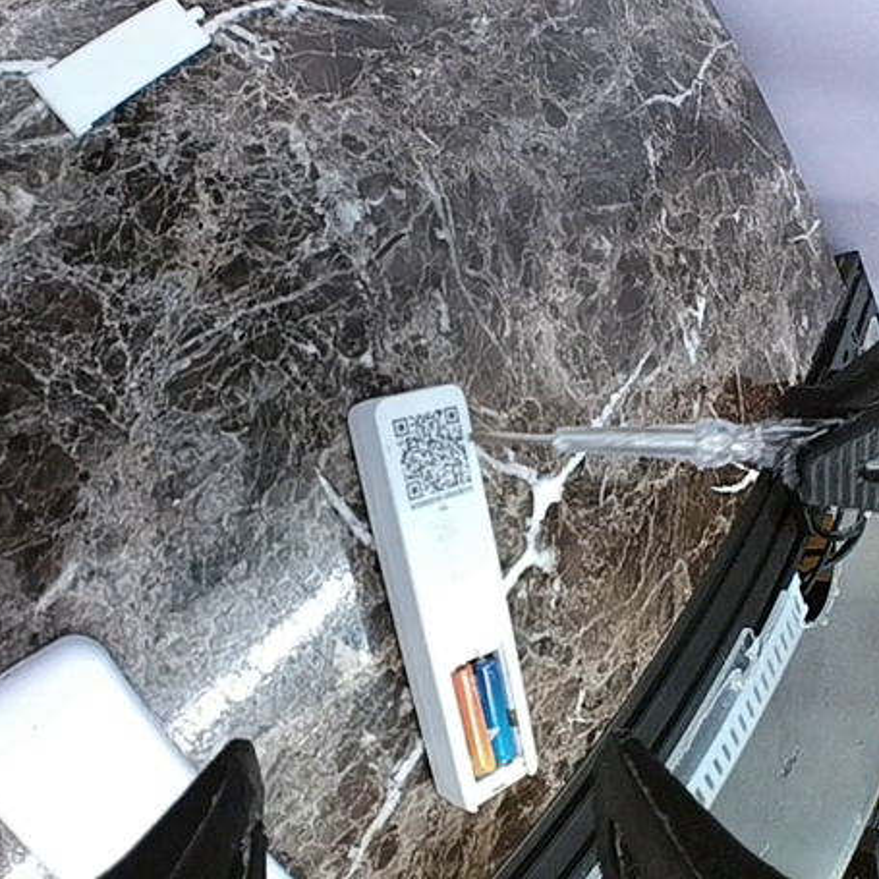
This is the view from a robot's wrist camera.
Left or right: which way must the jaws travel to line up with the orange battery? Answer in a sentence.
From the hand's current position, the orange battery is to the right.
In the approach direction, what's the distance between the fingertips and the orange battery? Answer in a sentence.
Looking down the gripper's axis, the fingertips are behind the orange battery by 92 millimeters.
